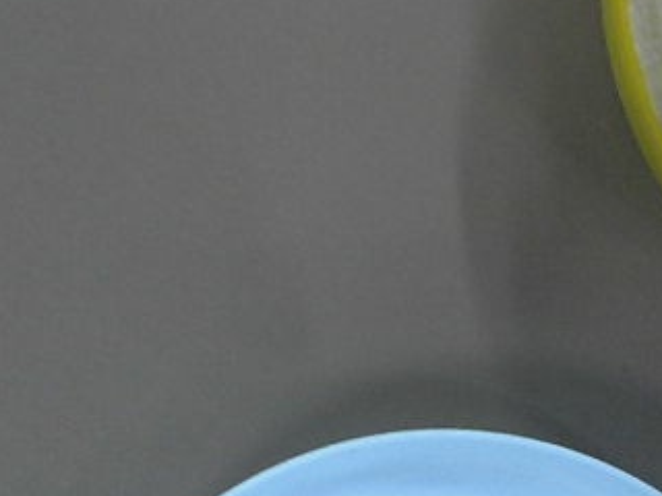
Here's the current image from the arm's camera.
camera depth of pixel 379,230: 24.5 cm
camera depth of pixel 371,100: 24.3 cm
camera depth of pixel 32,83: 24.4 cm
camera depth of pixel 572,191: 24.3 cm
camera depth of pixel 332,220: 24.5 cm
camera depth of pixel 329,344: 24.6 cm
